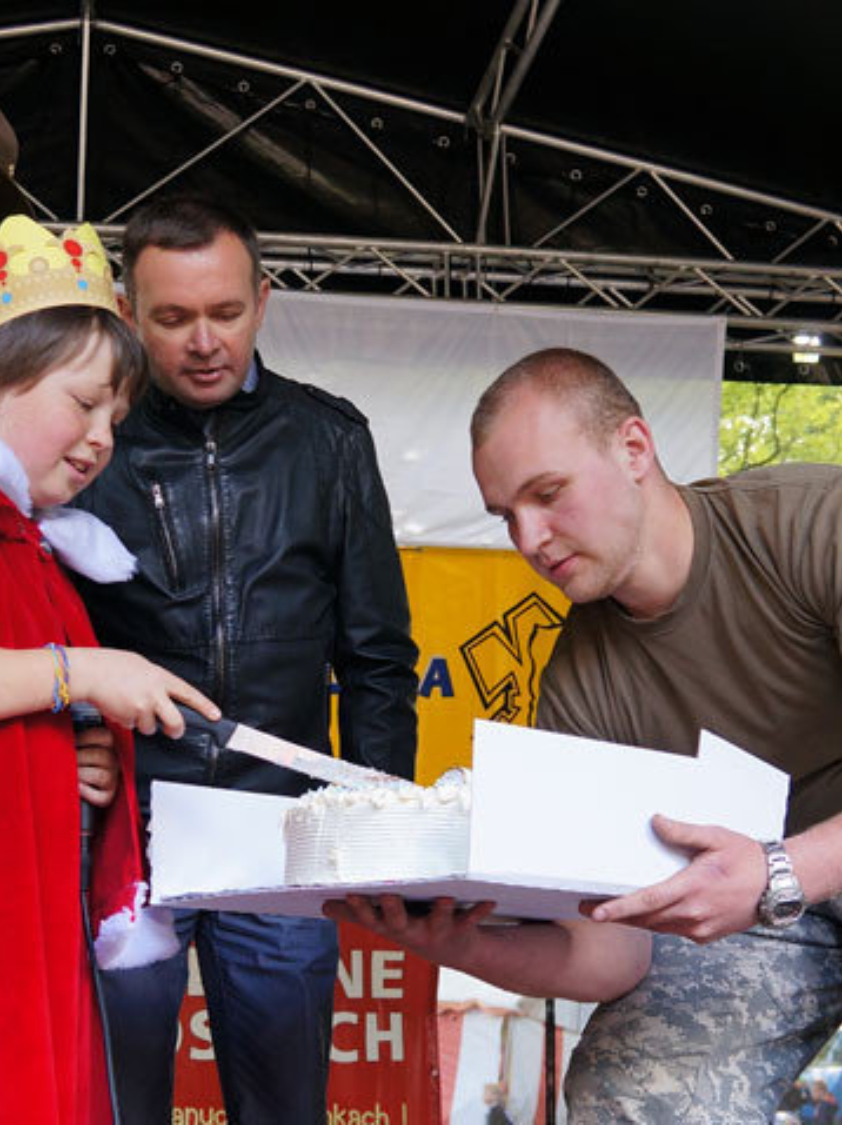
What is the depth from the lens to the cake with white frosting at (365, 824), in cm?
162.1
